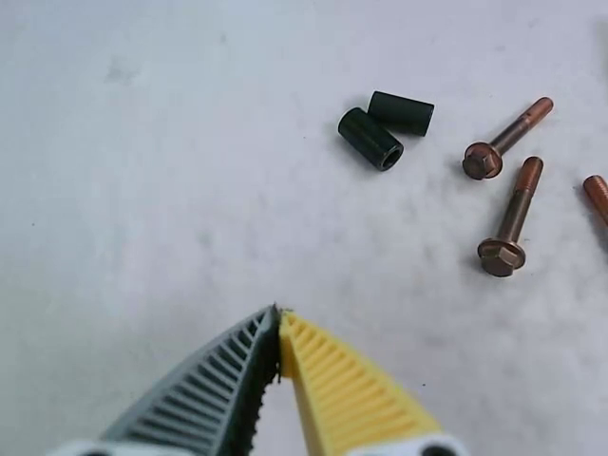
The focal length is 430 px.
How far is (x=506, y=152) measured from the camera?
226 mm

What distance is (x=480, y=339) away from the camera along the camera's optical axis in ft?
0.596

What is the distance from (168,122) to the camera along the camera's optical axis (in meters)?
0.242

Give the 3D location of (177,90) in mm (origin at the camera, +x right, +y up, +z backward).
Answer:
(-75, 82, -253)

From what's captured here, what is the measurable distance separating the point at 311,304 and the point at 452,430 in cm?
7.4

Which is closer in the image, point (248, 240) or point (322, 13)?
point (248, 240)

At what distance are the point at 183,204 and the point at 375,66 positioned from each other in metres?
0.139

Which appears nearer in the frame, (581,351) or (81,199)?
(581,351)

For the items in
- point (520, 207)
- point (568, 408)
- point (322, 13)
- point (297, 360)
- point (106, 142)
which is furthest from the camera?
point (322, 13)

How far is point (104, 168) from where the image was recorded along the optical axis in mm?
228

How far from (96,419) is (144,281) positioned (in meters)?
0.059

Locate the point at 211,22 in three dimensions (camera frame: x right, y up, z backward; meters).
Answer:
(-0.061, 0.134, -0.278)

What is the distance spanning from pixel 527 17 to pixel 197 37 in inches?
8.21

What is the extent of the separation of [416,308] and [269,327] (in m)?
0.097

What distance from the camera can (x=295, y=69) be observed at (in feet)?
0.842

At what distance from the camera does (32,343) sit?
7.35 inches

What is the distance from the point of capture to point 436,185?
0.217 metres

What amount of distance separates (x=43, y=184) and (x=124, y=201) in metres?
0.046

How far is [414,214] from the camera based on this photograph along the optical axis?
0.690ft

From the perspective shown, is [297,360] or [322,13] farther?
[322,13]

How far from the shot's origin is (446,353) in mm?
179

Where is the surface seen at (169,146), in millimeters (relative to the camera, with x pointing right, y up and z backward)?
(-74, 45, -234)

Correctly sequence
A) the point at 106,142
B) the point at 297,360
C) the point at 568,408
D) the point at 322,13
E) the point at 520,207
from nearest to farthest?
the point at 297,360, the point at 568,408, the point at 520,207, the point at 106,142, the point at 322,13
